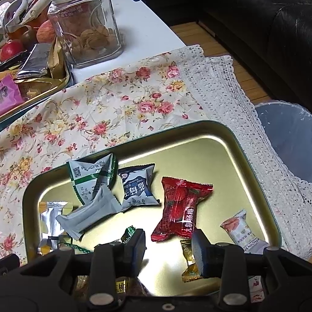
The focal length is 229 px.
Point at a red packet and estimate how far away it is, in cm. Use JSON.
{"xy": [183, 210], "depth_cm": 24.9}
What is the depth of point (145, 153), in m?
0.316
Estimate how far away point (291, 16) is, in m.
0.408
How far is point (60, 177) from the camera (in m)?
0.303
